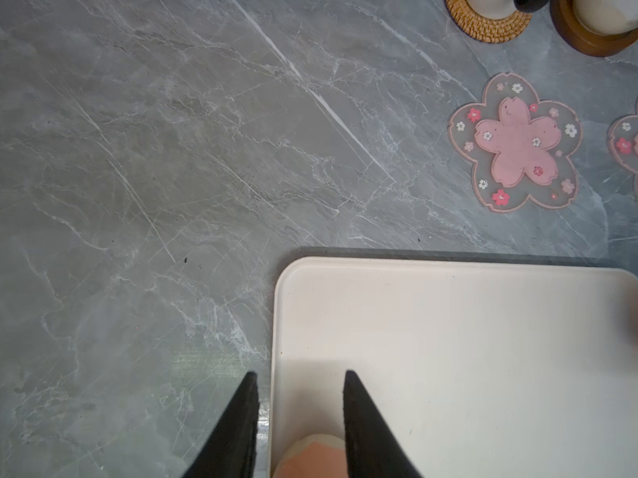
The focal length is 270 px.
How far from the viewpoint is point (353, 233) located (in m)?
0.280

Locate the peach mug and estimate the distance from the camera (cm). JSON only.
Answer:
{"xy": [311, 457], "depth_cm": 20.9}

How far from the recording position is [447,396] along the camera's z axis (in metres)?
0.271

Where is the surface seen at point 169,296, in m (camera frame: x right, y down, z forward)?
(-0.145, 0.052, 0.250)

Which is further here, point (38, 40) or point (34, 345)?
point (38, 40)

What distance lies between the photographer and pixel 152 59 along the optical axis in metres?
0.275

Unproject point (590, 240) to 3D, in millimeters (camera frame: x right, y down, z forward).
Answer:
(293, 1, 313)

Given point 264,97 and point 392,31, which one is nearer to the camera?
point 264,97

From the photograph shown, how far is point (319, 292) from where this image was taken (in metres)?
0.265

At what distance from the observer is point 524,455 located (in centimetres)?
27.3

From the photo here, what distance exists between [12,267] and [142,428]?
18.8 cm

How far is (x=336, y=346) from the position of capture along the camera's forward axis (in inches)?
10.32

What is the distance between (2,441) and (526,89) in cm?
62.1

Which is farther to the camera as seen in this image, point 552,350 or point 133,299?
point 552,350

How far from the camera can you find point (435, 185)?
0.298 meters

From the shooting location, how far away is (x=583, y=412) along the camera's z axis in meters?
0.286

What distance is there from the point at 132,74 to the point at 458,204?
0.372 meters

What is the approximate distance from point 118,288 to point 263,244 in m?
0.144
